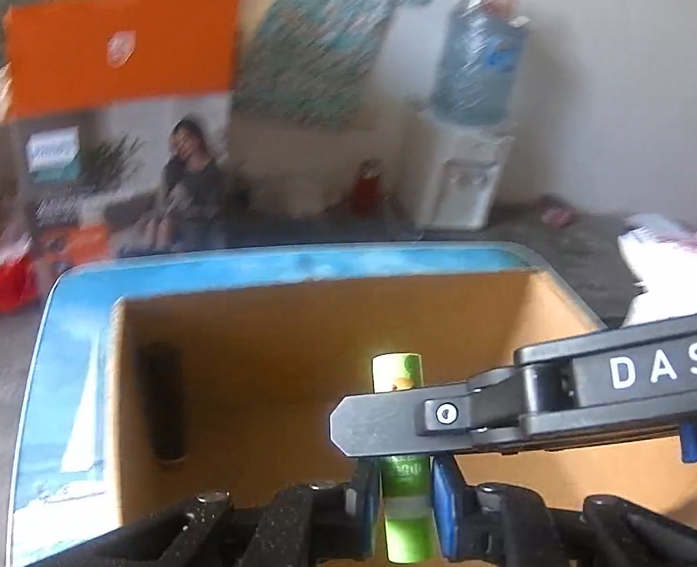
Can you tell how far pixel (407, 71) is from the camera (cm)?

163.9

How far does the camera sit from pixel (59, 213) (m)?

0.941

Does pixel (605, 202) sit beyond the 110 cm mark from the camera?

yep

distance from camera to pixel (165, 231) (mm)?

1067

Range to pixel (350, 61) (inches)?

62.2

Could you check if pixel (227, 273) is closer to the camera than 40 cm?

nope

